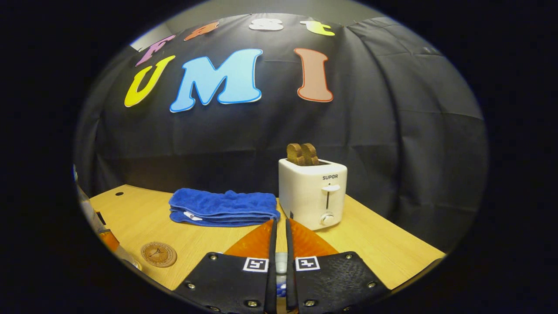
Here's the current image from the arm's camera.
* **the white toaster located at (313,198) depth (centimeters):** 26
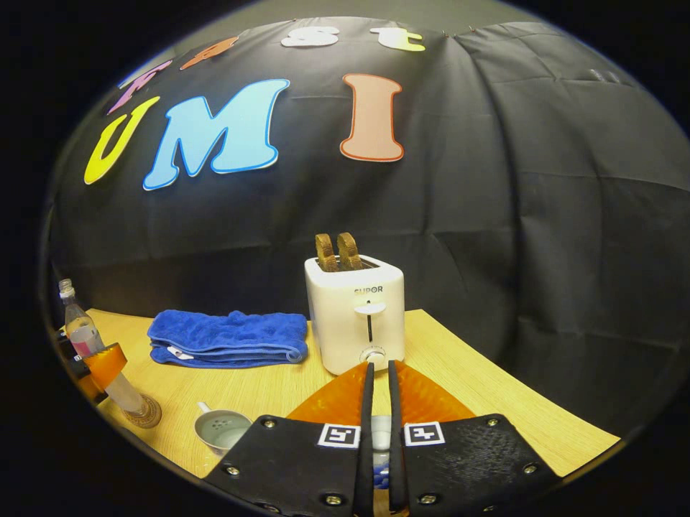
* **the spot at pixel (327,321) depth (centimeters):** 27
